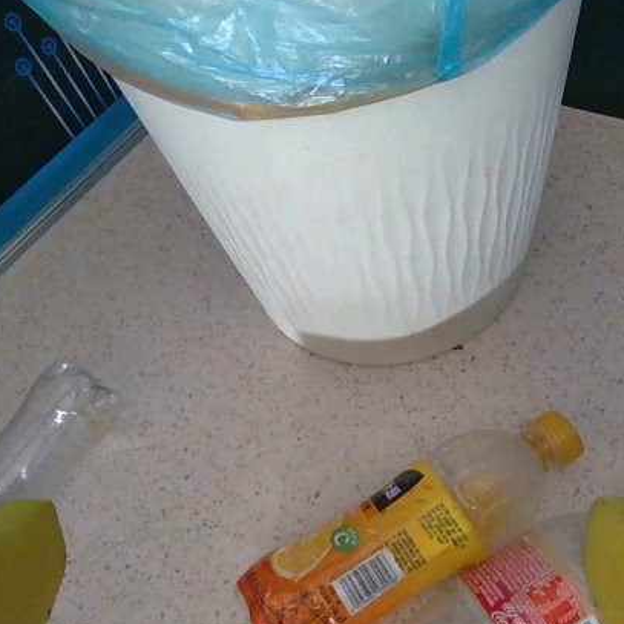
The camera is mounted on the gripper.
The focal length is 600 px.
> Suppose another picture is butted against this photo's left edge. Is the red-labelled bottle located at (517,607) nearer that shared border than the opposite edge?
no
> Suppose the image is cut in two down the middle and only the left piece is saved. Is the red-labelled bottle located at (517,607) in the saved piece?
no
